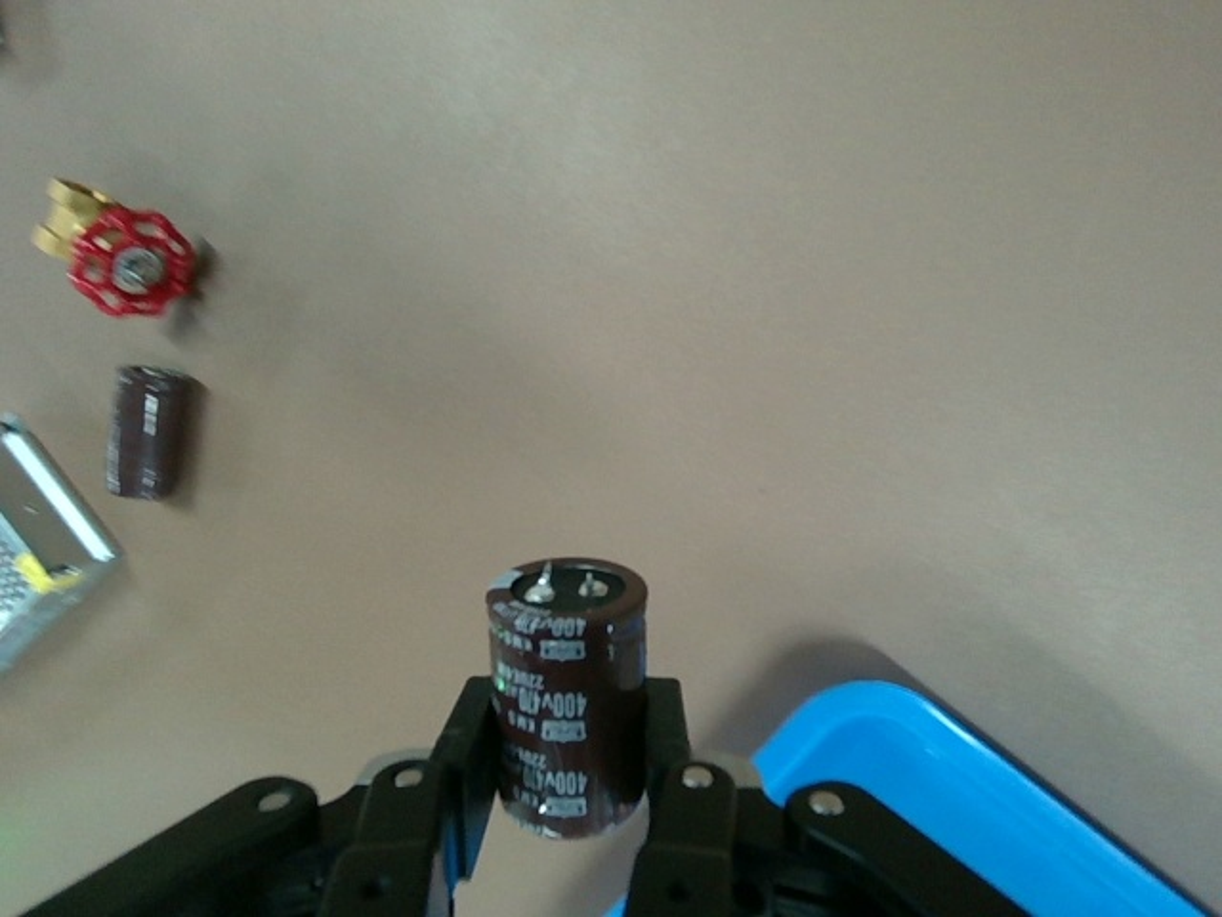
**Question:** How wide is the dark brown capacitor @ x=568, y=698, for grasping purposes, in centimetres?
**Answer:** Approximately 2.8 cm

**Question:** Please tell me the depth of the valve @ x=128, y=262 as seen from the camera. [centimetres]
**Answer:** Approximately 32.7 cm

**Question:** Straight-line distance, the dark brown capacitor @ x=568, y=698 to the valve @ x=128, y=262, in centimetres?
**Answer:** Approximately 31.7 cm

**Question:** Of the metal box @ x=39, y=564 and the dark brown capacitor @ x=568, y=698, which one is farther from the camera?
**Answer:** The metal box

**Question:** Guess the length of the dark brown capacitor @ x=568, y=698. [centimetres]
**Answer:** Approximately 5.1 cm

